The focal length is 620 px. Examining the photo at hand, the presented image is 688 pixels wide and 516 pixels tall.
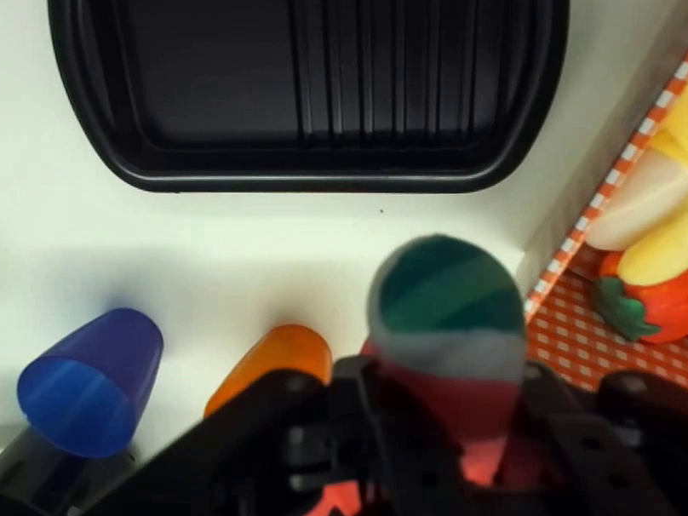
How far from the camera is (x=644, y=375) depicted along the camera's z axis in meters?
0.126

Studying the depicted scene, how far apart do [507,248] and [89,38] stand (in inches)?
10.29

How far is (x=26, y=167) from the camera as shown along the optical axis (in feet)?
1.298

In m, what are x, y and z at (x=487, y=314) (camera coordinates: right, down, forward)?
(0.027, 0.011, 0.121)

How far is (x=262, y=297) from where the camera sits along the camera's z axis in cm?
41.5

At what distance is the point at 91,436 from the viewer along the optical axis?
0.395m

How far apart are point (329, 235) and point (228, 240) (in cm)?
6.7

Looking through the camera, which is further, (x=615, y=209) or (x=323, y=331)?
(x=323, y=331)

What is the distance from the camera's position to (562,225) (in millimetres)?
293

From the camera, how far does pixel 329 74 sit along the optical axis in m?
0.341

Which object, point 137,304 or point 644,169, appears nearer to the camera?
point 644,169

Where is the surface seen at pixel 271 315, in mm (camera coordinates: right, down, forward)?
(-50, 39, 421)

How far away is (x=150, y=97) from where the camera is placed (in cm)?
36.1

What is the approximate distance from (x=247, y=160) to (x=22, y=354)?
0.867 ft

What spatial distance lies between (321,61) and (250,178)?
7.4 centimetres

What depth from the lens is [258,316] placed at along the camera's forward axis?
1.386 ft

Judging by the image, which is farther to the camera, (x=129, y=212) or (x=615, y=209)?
(x=129, y=212)

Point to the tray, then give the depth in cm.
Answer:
[215, 61], 34.6 cm
